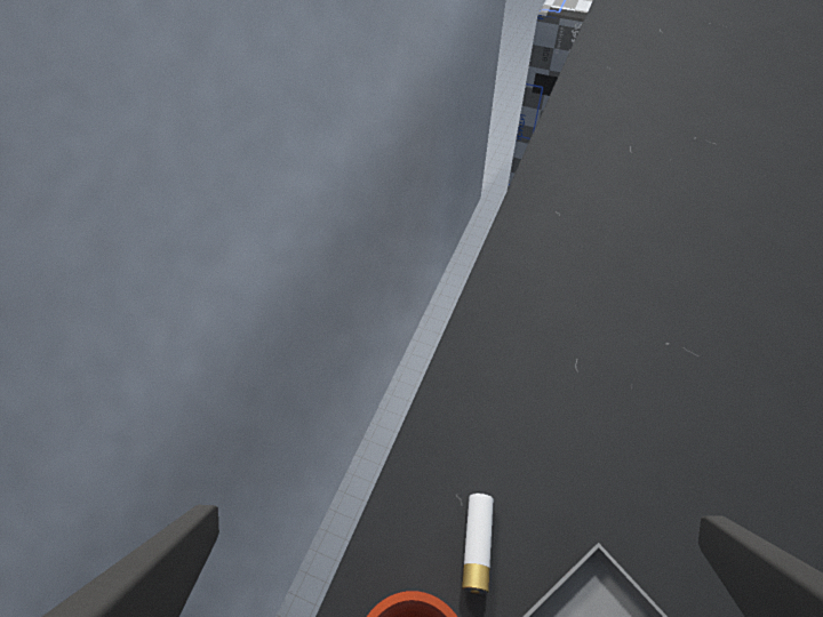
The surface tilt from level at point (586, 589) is 0°.
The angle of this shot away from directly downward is 38°.
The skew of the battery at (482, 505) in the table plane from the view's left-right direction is 82°.
